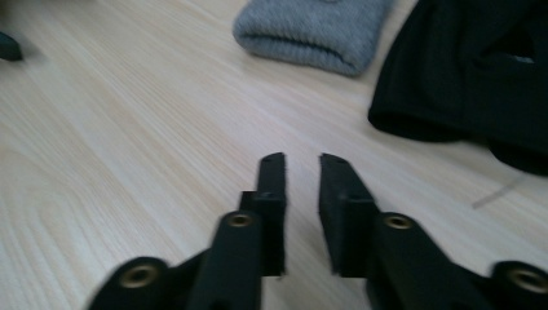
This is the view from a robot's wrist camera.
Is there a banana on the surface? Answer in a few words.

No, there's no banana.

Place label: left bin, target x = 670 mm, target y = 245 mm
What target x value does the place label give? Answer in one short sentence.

The target x value is 670 mm.

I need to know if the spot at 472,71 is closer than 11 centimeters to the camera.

no

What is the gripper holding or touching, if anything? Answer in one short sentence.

The gripper doesn't appear to be holding or touching anything.

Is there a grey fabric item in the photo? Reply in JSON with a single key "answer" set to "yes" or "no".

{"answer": "yes"}

